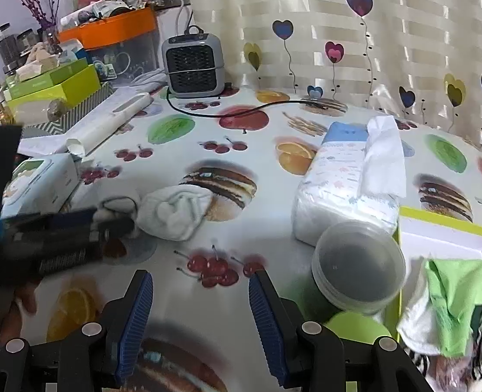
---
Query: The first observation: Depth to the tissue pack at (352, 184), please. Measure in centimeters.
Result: Approximately 20.1 centimetres.
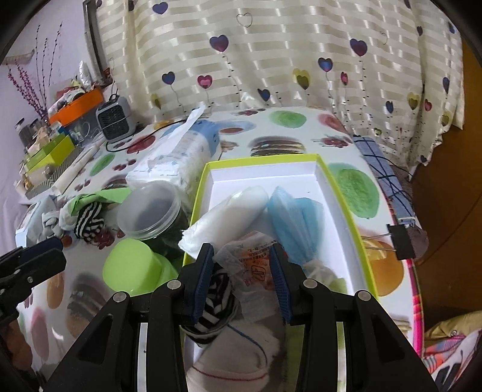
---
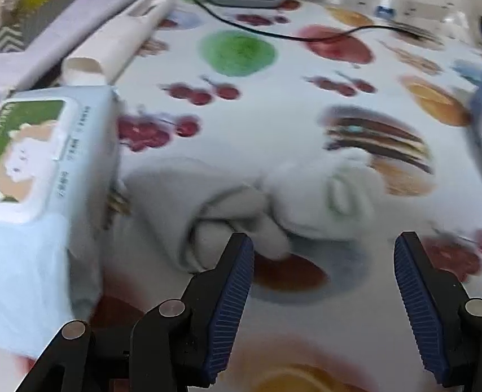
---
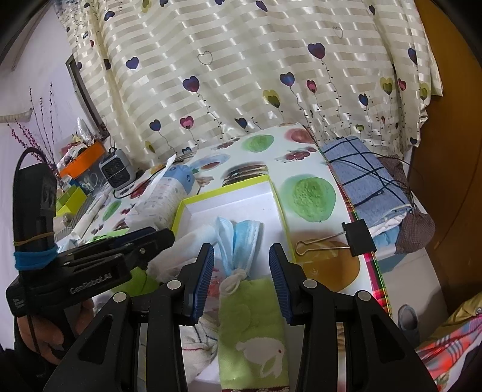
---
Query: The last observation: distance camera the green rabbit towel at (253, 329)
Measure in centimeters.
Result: 12.2 centimetres.
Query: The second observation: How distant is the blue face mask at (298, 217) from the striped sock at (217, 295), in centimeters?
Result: Approximately 9.4 centimetres.
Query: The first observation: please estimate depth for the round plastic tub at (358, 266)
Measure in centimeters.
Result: 16.1 centimetres, roughly.
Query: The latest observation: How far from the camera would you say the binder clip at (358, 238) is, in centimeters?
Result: 18.2 centimetres, roughly.
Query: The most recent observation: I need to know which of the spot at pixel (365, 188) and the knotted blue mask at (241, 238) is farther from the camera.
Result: The spot at pixel (365, 188) is the farther one.
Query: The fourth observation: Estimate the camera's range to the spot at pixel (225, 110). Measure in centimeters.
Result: Approximately 59.8 centimetres.
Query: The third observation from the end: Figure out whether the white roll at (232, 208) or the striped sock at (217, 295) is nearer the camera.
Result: It's the striped sock.
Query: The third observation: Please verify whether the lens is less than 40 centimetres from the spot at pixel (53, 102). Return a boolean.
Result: true
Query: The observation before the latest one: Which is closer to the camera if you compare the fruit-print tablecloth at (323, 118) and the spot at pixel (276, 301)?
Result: The spot at pixel (276, 301) is nearer.
